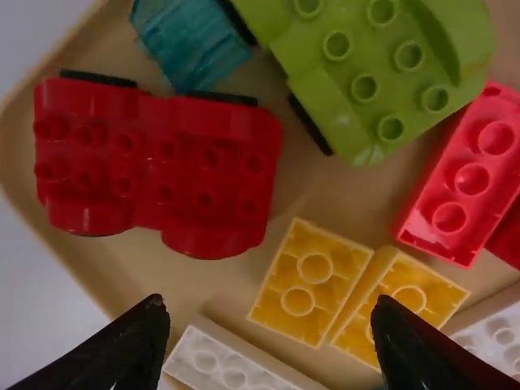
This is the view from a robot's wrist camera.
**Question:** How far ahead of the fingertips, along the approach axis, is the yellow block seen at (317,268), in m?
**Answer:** 0.030m.

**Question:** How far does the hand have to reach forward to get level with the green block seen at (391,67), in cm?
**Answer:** 4.3cm.

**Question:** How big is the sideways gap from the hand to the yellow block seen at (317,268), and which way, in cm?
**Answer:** Right by 1.9cm.

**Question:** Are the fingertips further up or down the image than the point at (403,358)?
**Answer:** Up.

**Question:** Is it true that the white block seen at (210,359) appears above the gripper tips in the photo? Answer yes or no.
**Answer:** No.

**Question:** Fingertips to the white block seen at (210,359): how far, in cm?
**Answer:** 7.7cm.

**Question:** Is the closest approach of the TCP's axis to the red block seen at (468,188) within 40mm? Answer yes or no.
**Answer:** No.

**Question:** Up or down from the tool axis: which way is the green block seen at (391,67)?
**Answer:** Up.

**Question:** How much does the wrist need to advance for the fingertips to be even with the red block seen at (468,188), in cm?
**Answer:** 4.2cm.

